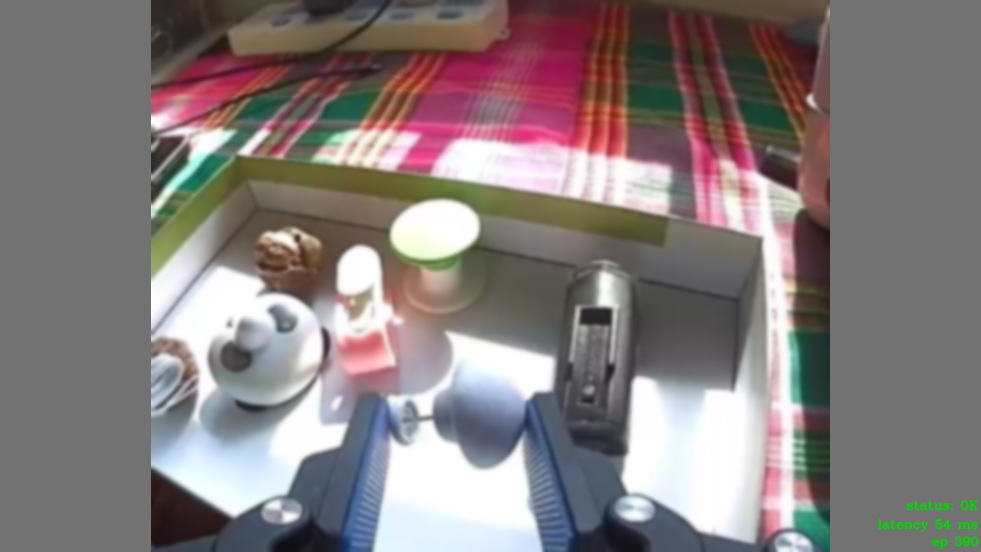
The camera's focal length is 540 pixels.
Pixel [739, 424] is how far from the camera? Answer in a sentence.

From where the picture was taken, pixel [739, 424] is about 15.5 cm away.

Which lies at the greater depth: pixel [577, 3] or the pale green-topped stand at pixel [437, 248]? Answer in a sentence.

For pixel [577, 3] versus the pale green-topped stand at pixel [437, 248], the deeper object is pixel [577, 3].

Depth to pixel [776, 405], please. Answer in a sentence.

The picture puts pixel [776, 405] at a depth of 17.1 cm.

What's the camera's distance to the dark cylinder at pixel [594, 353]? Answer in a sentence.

The distance from the camera to the dark cylinder at pixel [594, 353] is 16.8 cm.

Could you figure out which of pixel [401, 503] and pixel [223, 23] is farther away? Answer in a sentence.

Between pixel [401, 503] and pixel [223, 23], the object deeper in the scene is pixel [223, 23].

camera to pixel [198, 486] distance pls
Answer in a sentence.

From the lens, pixel [198, 486] is about 16.0 cm away.

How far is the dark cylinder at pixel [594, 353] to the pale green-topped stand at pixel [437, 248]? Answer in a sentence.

In the real scene, the dark cylinder at pixel [594, 353] and the pale green-topped stand at pixel [437, 248] are separated by 6.7 cm, point to point.

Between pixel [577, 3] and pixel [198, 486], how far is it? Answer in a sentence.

The vector from pixel [198, 486] to pixel [577, 3] has a length of 47.3 cm.

